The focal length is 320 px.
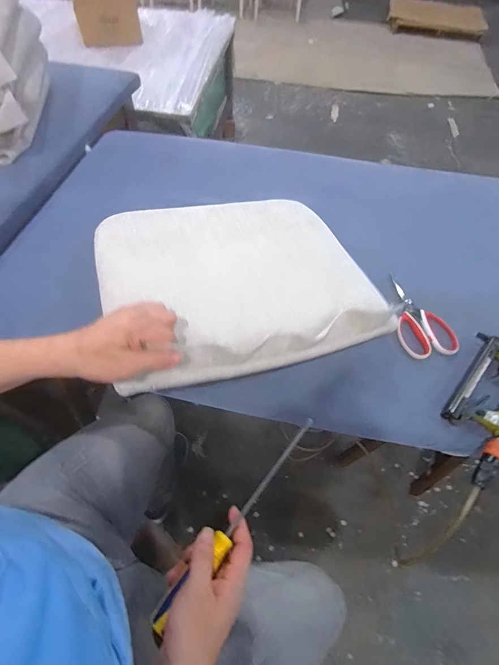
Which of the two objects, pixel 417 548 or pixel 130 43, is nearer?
pixel 417 548

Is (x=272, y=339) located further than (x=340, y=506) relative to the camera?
No

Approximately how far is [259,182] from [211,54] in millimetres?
1142

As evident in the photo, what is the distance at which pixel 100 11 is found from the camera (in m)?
1.466

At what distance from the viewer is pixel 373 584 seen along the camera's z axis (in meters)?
0.980

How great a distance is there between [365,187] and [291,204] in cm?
28.9

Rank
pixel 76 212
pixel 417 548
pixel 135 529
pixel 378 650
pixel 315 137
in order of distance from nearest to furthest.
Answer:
pixel 135 529, pixel 76 212, pixel 378 650, pixel 417 548, pixel 315 137

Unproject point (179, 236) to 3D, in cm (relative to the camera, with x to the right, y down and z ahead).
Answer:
(-12.4, -16.8, 56.9)

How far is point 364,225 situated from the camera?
2.770ft

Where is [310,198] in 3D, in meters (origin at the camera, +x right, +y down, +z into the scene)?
(0.163, -0.360, 0.870)

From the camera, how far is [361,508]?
1.071m

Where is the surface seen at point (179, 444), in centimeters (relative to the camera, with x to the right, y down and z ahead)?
(-25.1, 40.1, 116.6)

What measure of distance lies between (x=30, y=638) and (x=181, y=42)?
82.37 inches

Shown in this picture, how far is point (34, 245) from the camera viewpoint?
0.655 meters

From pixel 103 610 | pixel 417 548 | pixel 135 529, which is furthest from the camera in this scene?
pixel 417 548

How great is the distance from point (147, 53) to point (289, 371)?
1723mm

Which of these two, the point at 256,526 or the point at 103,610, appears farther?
the point at 256,526

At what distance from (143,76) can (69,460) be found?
1510 mm

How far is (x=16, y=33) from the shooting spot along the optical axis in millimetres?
692

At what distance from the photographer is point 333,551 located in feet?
3.368

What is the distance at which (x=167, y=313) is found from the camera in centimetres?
41.1

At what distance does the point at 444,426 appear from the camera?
19.70 inches

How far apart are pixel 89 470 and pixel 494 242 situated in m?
0.953
